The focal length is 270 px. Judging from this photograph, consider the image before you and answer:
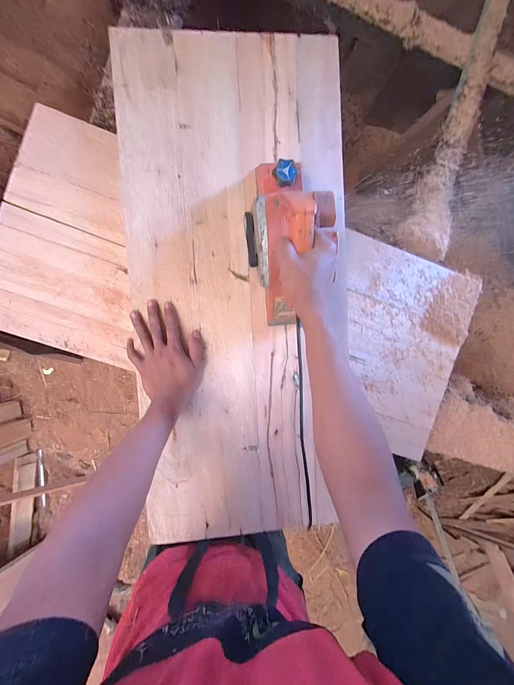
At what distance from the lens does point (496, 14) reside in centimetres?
62.4

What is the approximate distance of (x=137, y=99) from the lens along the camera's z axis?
477 mm

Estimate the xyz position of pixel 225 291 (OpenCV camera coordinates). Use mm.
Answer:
(-57, -93, 500)

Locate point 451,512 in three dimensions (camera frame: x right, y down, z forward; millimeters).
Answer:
(1156, 1011, 1625)

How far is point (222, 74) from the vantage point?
0.493 meters

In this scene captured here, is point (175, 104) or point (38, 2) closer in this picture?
point (175, 104)

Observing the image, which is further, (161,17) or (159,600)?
(161,17)

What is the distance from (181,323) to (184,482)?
29.7 cm

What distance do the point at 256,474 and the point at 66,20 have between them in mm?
1870

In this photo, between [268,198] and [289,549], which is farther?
[289,549]

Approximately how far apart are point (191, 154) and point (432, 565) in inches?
25.45

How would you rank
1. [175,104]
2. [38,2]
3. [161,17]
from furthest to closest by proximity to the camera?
[38,2] → [161,17] → [175,104]

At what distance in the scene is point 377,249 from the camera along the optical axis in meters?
0.552

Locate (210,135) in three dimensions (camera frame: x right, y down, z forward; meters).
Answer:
(-0.084, -0.373, 0.492)

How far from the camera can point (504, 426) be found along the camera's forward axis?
26.47 inches

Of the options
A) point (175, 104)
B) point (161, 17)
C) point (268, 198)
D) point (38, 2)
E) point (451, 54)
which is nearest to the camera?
point (268, 198)

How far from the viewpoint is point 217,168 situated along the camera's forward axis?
1.619 ft

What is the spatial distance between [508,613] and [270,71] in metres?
3.019

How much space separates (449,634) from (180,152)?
68.8cm

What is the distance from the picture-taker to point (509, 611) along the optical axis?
1.748m

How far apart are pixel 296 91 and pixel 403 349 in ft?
1.761

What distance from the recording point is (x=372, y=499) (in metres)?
0.309

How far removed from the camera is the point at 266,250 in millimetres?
423
